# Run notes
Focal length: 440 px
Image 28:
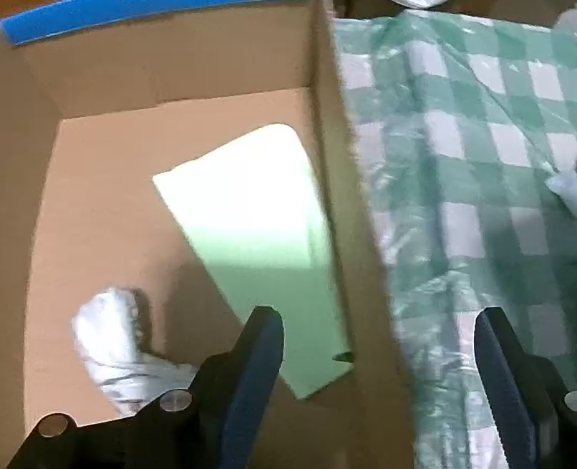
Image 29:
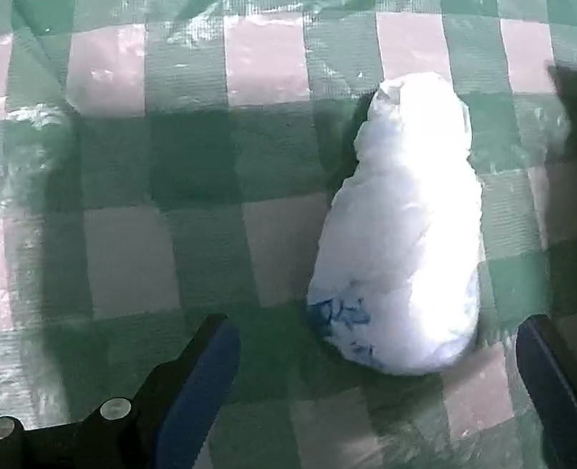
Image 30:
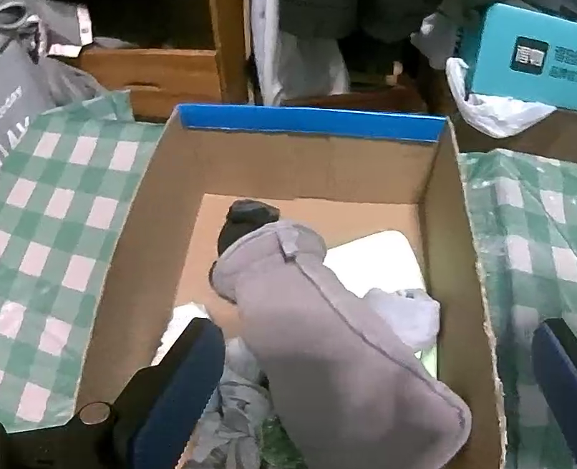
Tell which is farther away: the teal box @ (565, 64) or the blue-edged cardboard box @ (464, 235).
the teal box
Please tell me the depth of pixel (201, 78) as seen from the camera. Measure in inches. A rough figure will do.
33 in
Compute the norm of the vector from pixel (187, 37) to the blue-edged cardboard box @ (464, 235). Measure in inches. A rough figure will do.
31 in
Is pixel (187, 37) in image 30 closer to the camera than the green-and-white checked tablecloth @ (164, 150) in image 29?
no
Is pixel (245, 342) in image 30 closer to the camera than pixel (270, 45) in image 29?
no
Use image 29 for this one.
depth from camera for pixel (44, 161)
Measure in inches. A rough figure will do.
5 in
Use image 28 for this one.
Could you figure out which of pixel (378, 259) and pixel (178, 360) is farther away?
pixel (178, 360)
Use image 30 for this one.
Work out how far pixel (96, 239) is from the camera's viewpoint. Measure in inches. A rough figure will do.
16 in
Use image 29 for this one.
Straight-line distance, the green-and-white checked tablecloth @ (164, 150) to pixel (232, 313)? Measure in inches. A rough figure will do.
2 in
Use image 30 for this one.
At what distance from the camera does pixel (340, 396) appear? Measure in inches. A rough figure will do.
10 in
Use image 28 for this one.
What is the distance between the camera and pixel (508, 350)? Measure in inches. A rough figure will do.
3 in
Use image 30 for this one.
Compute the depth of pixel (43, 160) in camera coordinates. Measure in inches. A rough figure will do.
18 in
